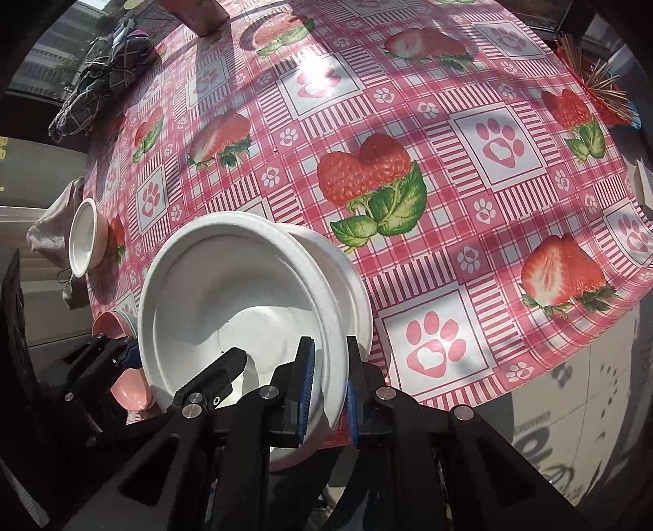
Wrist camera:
[request] Which of the two, the table located at [469, 228] or the spot at [303, 394], is further from the camera?
[A] the table located at [469, 228] [B] the spot at [303, 394]
[reply] A
[request] How far is the spot at [413, 167] from me, looking through this camera?
[A] 0.11 m [B] 0.17 m [C] 0.28 m
[reply] B
[request] Which of the two, the spot at [385, 204] or the spot at [383, 405], is further from the camera?
[A] the spot at [383, 405] [B] the spot at [385, 204]
[reply] B
